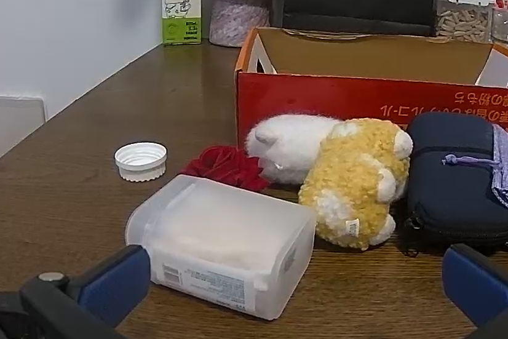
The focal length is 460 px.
Before the grasp: does the plush @ (357, 174) fit within a 1.3 in grip aperture?
1: No 2: Yes
1: No
Which is closest to the camera between the plush @ (357, 174) and the red box?
1: the red box 2: the plush
2: the plush
how far is it the red box @ (316, 60) to the plush @ (357, 174)
1: 13.8 in 2: 4.6 in 3: 2.7 in 4: 8.0 in
1: 13.8 in
